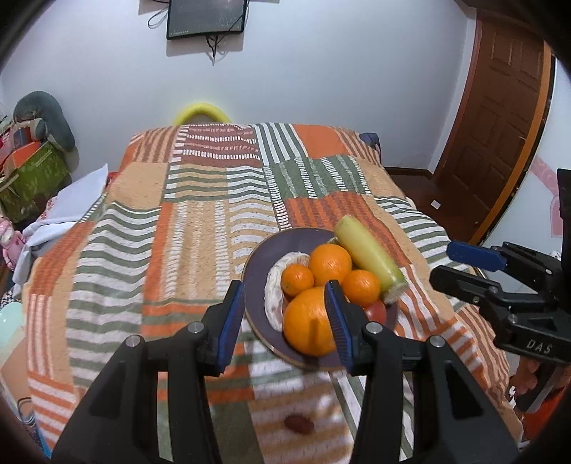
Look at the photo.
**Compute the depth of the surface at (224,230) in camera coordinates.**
31.3 cm.

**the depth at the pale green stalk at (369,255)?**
22.4 cm.

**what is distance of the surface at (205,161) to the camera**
41.8 cm.

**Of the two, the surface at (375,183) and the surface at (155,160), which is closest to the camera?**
The surface at (155,160).

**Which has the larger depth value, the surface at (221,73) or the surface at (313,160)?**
The surface at (221,73).

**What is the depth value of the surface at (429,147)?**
169.6 cm.

